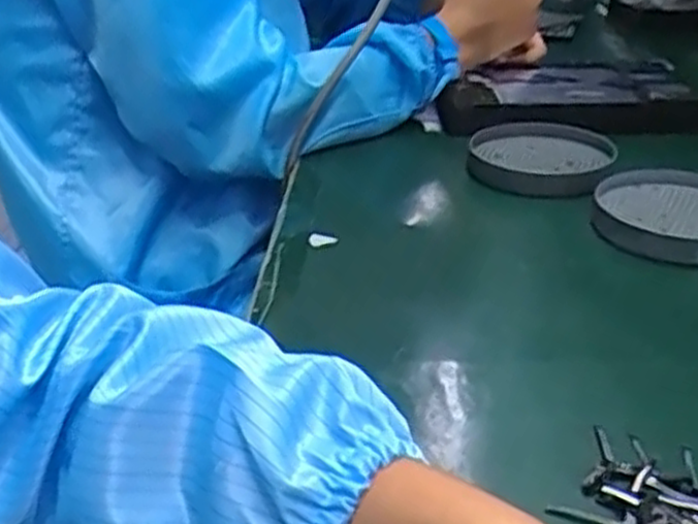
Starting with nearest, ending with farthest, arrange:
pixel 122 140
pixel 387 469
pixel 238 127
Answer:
pixel 387 469
pixel 238 127
pixel 122 140

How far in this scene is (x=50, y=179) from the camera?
2.418ft

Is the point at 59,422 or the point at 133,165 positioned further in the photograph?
the point at 133,165

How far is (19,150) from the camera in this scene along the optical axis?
0.736 metres

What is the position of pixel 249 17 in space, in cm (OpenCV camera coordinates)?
(-8.0, -19.7, 66.3)

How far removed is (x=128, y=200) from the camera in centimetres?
74.6

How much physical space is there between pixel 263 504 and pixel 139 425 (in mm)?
54

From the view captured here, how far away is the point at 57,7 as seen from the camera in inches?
26.95

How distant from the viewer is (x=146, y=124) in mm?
694

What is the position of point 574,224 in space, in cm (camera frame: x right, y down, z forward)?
(16.2, -2.7, 58.2)

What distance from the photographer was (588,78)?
82.5cm

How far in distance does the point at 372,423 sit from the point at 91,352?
0.361 feet

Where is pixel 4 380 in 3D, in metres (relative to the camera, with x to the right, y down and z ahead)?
(-0.124, 0.043, 0.294)

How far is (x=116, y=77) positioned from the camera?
0.674m

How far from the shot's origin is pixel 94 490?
27.2cm

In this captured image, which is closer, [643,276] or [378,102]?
[643,276]

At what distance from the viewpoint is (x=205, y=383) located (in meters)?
0.271

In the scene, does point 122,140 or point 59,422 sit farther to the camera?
point 122,140

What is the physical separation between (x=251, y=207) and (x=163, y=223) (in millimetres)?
105

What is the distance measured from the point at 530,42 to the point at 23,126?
0.538m

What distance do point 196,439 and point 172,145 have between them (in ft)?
1.483

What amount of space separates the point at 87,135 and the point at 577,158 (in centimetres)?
43.3

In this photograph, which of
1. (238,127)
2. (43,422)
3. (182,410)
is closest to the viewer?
(182,410)
